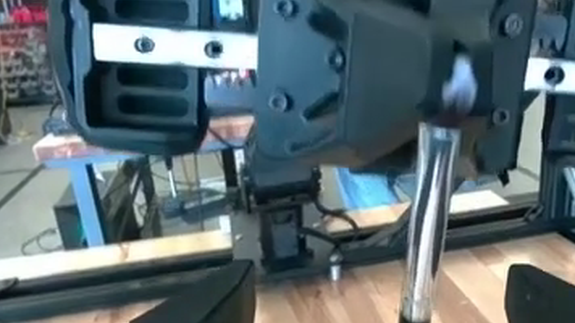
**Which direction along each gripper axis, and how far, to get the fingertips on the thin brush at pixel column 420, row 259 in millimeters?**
right: 5 millimetres, then up: 14 millimetres, then back: 12 millimetres

